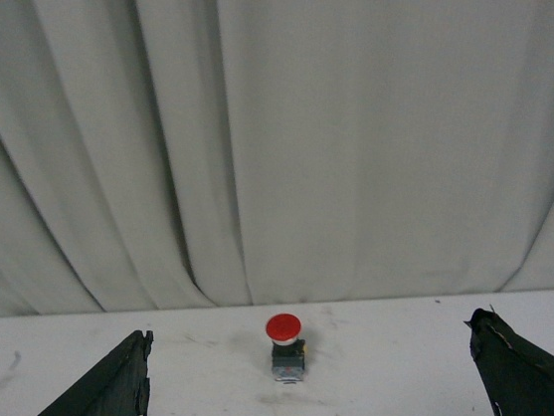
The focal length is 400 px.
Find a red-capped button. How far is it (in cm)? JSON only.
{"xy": [283, 325], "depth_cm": 41.8}
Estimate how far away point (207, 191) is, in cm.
42.9
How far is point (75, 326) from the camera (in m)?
0.574
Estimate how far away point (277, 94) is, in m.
0.360
